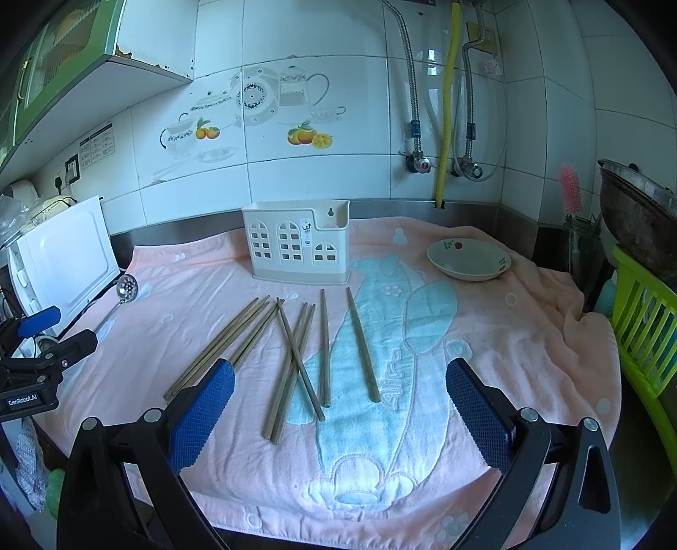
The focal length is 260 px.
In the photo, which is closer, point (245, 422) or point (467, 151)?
point (245, 422)

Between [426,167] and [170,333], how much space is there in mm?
578

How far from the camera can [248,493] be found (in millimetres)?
174

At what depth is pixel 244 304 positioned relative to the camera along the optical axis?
0.427m

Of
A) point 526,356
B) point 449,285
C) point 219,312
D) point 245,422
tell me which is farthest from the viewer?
point 449,285

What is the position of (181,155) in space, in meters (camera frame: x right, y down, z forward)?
(-0.382, -0.324, 0.492)

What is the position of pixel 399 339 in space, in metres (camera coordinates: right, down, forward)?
(0.083, 0.069, 0.341)

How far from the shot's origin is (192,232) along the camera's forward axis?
57.4 centimetres

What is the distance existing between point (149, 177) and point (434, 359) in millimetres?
751

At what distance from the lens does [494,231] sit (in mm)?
607

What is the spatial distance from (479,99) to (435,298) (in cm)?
52.2

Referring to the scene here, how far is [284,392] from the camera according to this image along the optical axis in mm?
270

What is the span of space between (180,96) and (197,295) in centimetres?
48.8

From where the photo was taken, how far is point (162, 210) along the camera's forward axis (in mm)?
557

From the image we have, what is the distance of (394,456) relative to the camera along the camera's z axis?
20.1 cm

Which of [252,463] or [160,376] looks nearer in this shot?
[252,463]

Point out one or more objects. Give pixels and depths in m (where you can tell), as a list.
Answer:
- small white dish [468,259]: 0.519 m
- green rack [643,334]
- metal pot [635,203]

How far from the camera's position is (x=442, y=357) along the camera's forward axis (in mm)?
306
